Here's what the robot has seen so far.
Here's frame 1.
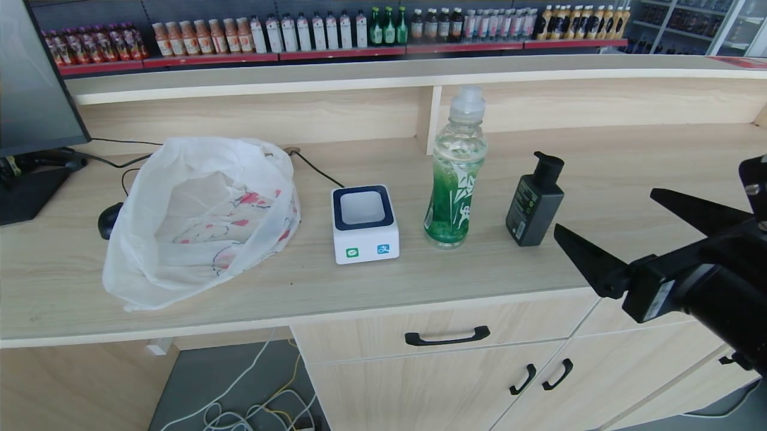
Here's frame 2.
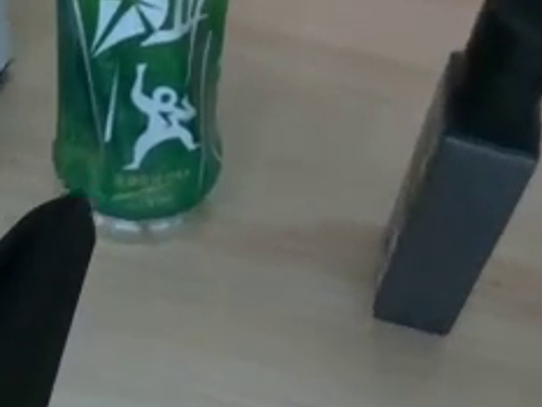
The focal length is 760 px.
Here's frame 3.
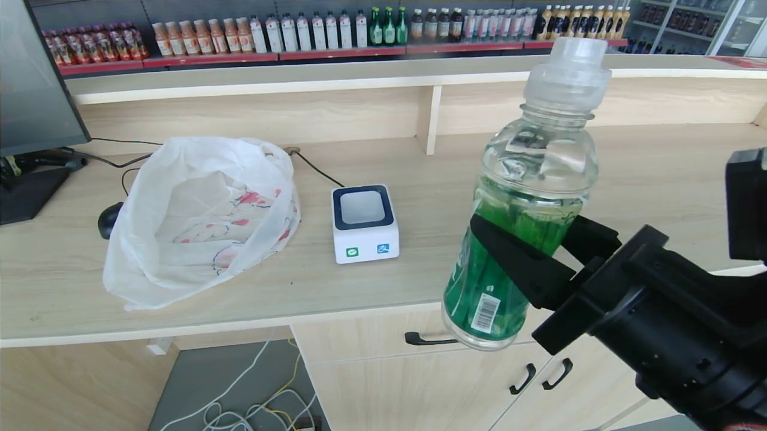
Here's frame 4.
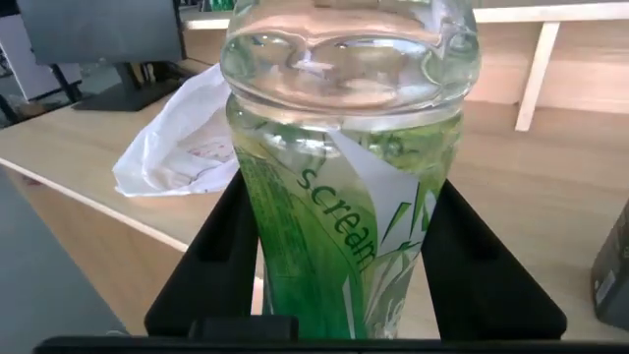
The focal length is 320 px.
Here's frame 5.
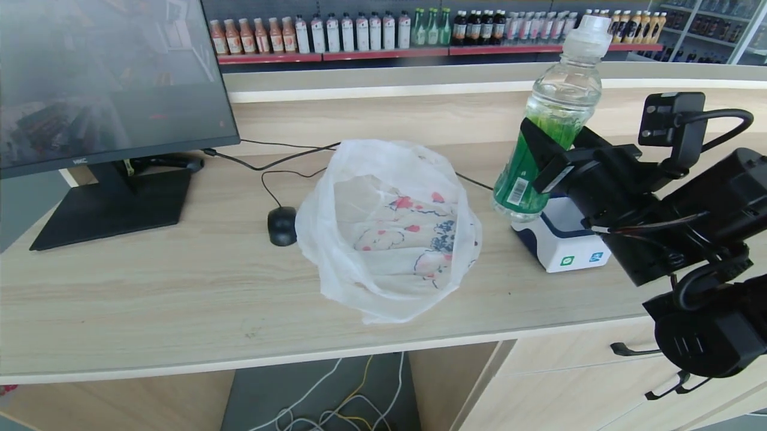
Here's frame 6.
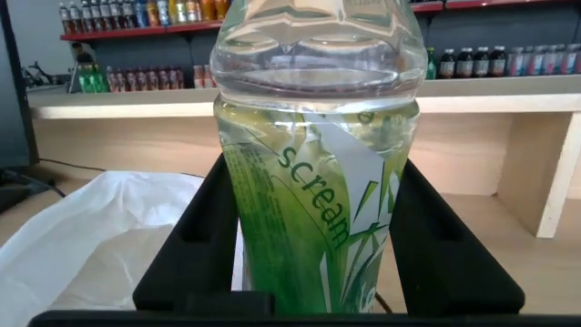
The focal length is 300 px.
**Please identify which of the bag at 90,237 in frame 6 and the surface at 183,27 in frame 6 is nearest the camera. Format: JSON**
{"result": "bag at 90,237 in frame 6"}

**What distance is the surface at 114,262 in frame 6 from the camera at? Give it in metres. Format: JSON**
{"result_m": 0.356}

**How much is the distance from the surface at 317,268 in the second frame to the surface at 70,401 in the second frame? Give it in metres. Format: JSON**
{"result_m": 0.119}

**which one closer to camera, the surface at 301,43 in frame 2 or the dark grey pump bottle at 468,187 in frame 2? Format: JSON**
{"result": "dark grey pump bottle at 468,187 in frame 2"}

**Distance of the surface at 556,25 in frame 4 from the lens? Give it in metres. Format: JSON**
{"result_m": 0.415}

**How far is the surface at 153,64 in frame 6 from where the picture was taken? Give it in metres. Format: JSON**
{"result_m": 1.872}

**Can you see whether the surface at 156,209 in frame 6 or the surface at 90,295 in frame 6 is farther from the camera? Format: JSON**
{"result": "surface at 156,209 in frame 6"}

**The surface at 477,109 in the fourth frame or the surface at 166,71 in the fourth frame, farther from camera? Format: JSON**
{"result": "surface at 166,71 in the fourth frame"}

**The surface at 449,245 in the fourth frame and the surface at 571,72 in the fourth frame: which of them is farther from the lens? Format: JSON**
{"result": "surface at 571,72 in the fourth frame"}

